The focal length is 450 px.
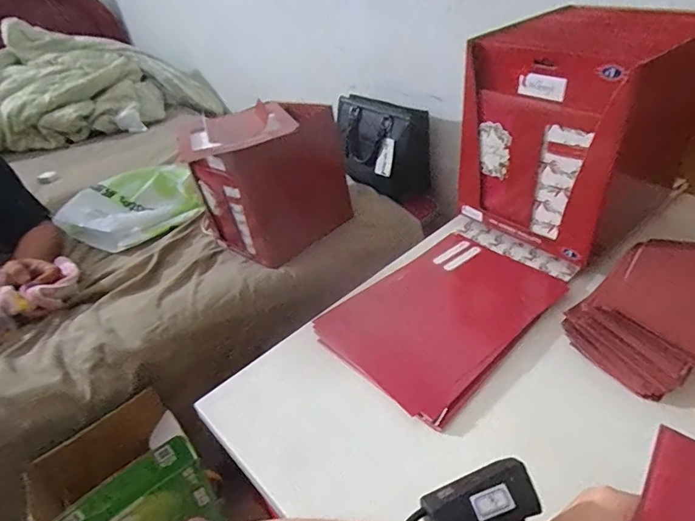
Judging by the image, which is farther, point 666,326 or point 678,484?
point 666,326

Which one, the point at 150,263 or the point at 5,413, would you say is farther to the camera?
the point at 150,263

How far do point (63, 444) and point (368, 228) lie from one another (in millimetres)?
644

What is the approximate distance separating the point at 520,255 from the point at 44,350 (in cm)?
74.8

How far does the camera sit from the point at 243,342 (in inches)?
30.88

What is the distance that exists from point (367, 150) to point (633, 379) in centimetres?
78.0

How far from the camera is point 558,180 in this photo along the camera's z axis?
527 mm

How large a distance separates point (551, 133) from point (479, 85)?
11.1 centimetres

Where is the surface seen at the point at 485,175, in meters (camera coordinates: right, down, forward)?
(0.184, -0.114, 0.603)

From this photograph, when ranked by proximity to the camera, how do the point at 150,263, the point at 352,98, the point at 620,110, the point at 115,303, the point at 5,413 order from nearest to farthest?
the point at 620,110
the point at 5,413
the point at 115,303
the point at 150,263
the point at 352,98

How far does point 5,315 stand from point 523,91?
889 mm

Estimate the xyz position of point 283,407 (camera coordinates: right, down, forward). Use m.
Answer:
(-0.071, 0.162, 0.498)

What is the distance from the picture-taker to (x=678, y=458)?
30.0 centimetres

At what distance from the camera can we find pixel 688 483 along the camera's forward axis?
0.293m

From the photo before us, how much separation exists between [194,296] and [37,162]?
122.2 cm

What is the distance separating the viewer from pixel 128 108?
160.5cm

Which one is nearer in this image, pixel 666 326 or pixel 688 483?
pixel 688 483

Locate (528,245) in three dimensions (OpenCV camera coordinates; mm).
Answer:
(255, -21, 637)

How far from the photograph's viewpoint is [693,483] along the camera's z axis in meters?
0.293

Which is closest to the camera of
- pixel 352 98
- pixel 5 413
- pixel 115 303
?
pixel 5 413

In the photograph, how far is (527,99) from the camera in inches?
20.72

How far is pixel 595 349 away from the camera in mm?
446

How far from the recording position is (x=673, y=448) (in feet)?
0.995
